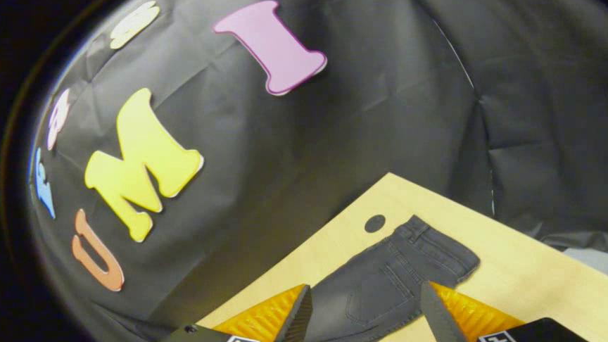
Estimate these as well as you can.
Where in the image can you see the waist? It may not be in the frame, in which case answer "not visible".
(439, 243)
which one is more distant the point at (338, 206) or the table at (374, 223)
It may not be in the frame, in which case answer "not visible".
The point at (338, 206) sits farther back.
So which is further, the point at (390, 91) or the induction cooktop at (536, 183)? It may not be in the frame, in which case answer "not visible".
not visible
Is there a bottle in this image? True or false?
false
